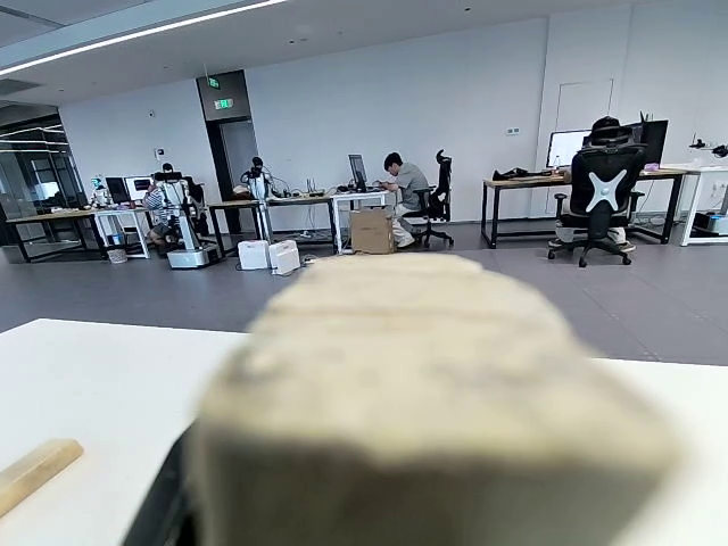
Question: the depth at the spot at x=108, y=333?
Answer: Around 52.2 centimeters.

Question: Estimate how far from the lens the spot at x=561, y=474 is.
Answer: Approximately 5.0 centimeters.

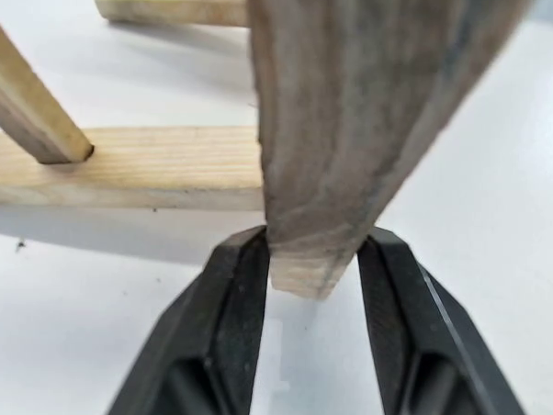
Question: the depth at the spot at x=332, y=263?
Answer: Around 8.9 centimeters.

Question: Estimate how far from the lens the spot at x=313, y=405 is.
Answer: Approximately 11.1 centimeters.

